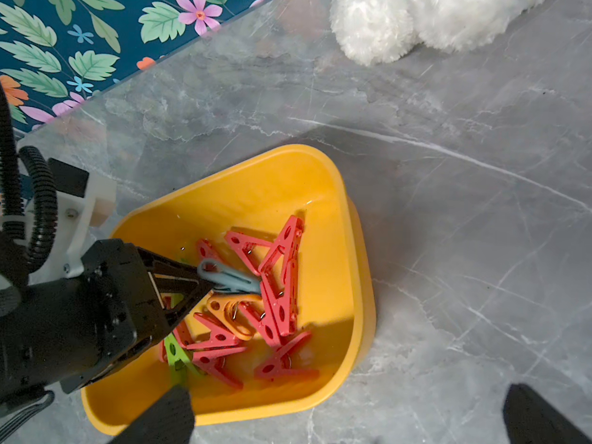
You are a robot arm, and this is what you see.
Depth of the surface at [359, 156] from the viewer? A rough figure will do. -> 280 millimeters
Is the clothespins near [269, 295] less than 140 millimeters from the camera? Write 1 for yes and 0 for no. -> 0
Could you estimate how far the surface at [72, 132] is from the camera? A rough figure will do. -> 563 millimeters
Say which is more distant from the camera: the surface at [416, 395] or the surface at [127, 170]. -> The surface at [127, 170]
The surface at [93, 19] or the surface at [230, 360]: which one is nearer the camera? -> The surface at [230, 360]
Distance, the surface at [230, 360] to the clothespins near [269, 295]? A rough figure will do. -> 63 millimeters
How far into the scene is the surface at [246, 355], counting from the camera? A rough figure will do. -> 278 millimeters
